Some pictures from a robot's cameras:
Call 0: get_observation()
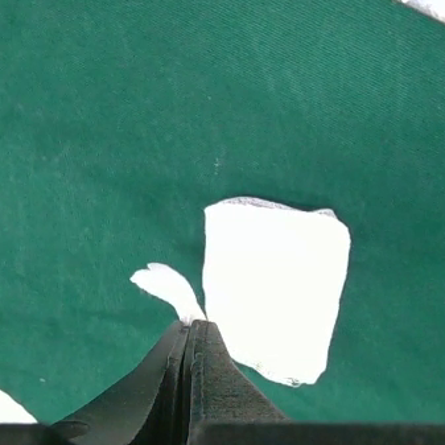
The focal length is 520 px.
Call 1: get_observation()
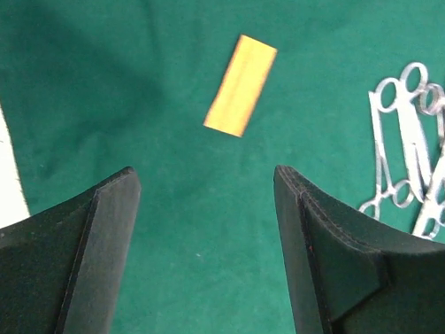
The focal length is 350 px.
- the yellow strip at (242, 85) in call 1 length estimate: 5.9cm
